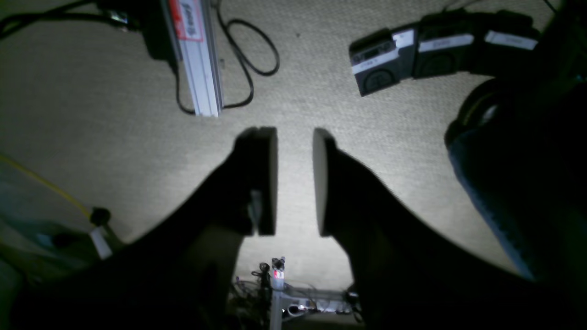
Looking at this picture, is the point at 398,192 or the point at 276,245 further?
the point at 276,245

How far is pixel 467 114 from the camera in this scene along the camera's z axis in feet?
2.02

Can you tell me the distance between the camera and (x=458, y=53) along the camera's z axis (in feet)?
1.68

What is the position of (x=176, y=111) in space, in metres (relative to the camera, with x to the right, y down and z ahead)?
(-0.345, -0.159, 0.735)

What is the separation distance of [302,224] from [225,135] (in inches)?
20.31

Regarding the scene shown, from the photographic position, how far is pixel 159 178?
92.9 cm

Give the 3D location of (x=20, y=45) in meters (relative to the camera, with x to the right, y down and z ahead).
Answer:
(-0.710, -0.311, 0.634)

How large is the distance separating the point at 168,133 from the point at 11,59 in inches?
17.01

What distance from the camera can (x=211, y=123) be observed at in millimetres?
750

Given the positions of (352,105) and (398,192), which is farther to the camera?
(398,192)

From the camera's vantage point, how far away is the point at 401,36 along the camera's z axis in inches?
20.38

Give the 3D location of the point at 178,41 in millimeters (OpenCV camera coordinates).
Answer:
(-246, -263, 531)

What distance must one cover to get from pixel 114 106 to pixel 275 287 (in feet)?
4.10

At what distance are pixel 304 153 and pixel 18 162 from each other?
1079mm

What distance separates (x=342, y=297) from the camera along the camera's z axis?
60.81 inches

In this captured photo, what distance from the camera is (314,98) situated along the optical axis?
2.190 feet

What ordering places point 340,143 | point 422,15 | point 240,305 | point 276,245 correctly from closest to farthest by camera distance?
1. point 422,15
2. point 340,143
3. point 276,245
4. point 240,305

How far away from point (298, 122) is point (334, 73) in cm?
17.1

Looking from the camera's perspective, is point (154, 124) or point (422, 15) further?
point (154, 124)

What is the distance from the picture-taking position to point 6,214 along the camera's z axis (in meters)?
1.15

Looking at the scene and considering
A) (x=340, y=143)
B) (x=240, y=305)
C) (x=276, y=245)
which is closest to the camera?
(x=340, y=143)

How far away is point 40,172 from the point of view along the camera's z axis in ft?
3.13

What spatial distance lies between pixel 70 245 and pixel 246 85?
4.604 feet
